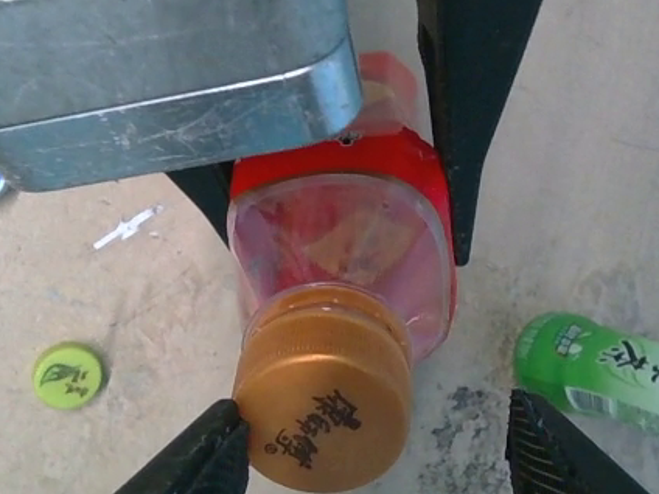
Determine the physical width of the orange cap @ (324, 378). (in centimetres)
Approximately 2.8 centimetres

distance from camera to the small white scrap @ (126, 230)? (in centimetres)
Approximately 30.2 centimetres

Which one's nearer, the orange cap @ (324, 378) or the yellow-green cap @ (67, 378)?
The orange cap

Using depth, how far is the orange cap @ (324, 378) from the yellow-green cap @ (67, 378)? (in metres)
Approximately 0.236 metres

